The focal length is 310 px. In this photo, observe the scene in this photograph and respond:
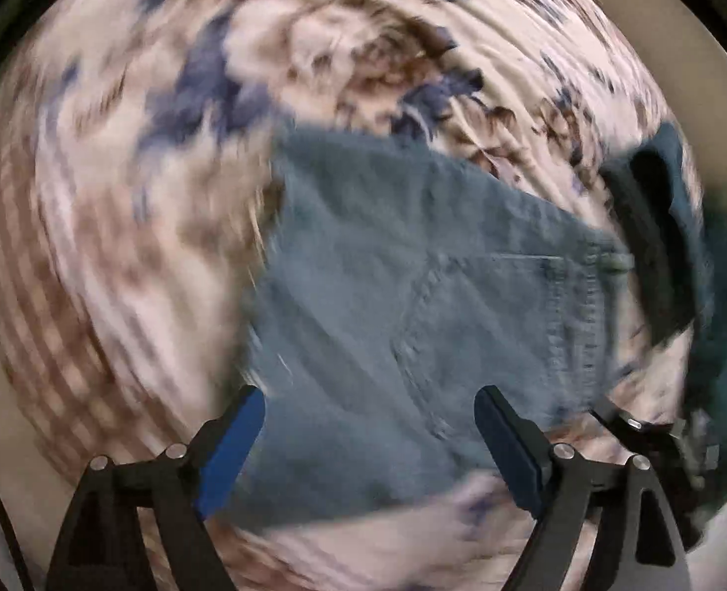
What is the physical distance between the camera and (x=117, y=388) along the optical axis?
156 mm

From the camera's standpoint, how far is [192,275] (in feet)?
0.591

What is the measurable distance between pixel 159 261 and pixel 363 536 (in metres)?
0.276

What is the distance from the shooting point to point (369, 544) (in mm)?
207

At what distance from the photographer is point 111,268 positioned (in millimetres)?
158

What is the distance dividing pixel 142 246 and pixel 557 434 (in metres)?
0.366

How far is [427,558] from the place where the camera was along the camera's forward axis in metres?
0.224

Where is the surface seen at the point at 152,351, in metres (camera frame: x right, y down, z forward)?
(-0.140, 0.036, 0.164)

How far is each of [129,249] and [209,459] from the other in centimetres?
17.3

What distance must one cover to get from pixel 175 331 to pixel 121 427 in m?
0.092

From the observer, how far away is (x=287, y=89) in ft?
0.647

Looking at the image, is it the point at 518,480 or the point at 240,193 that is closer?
the point at 518,480

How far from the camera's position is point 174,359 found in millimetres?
169

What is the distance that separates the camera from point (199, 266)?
182mm

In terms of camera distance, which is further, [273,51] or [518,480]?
[273,51]

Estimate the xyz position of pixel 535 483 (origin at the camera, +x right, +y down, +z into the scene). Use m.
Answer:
(0.046, 0.050, 0.060)

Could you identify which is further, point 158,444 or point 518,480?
point 158,444

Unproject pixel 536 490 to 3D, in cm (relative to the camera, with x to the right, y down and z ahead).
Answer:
(4.6, 5.2, 5.9)

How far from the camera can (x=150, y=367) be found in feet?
0.534

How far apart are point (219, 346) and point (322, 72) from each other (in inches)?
9.10

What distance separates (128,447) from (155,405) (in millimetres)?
53
